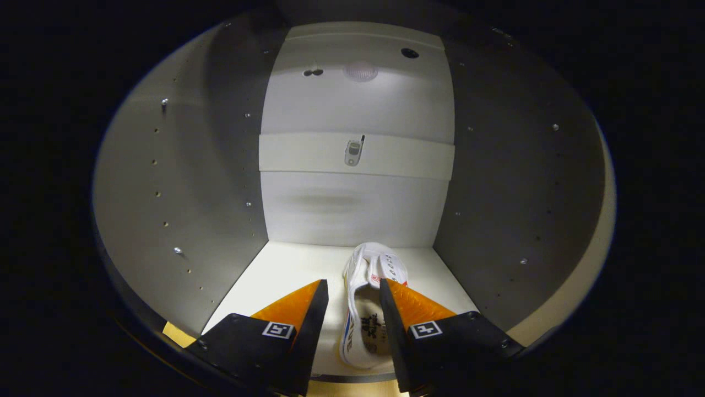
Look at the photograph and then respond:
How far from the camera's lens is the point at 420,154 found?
0.283 m

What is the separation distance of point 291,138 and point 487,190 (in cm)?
31.4

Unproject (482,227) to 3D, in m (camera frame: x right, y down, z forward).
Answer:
(0.173, 0.034, 0.205)

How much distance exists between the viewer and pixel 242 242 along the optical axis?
0.241m

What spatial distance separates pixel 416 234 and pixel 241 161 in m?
0.346

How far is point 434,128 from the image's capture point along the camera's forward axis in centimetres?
26.7

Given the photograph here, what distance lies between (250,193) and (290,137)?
12.8 cm

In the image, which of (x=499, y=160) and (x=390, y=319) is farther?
(x=499, y=160)

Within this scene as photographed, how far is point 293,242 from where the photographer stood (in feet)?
1.137

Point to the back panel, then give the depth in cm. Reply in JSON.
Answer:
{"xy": [356, 110], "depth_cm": 25.9}

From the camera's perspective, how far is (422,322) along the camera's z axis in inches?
2.90

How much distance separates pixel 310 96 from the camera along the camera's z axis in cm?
24.7

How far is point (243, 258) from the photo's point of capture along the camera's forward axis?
0.775 ft

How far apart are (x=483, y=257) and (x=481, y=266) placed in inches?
0.58

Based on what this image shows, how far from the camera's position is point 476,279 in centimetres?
19.5

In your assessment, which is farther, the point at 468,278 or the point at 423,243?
the point at 423,243

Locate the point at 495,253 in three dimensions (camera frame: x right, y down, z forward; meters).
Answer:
(0.173, 0.068, 0.168)

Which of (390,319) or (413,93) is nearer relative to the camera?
(390,319)
